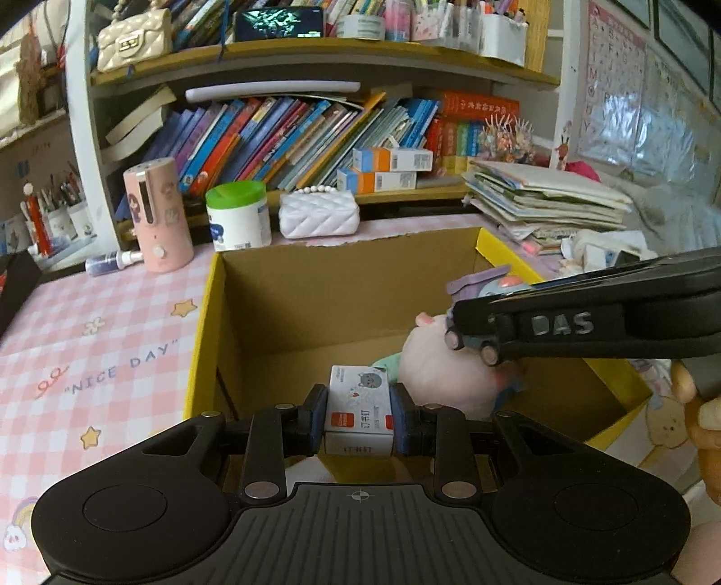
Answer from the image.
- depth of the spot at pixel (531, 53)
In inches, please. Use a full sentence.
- The distance between the lens and the spot at pixel (531, 53) is 20.7 in.
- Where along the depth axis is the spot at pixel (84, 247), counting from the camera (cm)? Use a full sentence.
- The camera sees the spot at pixel (84, 247) at a depth of 54.9 cm.
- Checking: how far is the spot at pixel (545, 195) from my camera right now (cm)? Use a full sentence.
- Along the camera's viewing axis, the spot at pixel (545, 195) is 46.6 cm out.
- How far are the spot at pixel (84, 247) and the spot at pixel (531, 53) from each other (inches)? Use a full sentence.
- A straight line from the spot at pixel (84, 247) to the spot at pixel (531, 53) would be 43.3 in long.
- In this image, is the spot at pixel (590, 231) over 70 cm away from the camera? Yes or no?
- no
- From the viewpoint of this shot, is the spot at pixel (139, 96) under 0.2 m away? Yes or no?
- no
